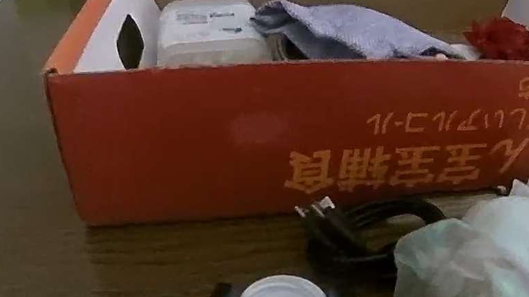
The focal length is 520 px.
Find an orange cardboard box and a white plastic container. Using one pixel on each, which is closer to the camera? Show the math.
Orange cardboard box: at (179, 150), depth ≈ 18.9 cm
White plastic container: at (206, 29), depth ≈ 28.7 cm
Compare the depths: 18.9 < 28.7
Closer to the camera: orange cardboard box
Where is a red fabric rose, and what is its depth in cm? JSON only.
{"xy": [503, 36], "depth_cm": 33.4}
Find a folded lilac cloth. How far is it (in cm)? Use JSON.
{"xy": [344, 32], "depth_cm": 26.4}
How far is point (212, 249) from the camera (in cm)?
20.4
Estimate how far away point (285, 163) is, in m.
0.199
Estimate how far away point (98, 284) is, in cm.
18.7
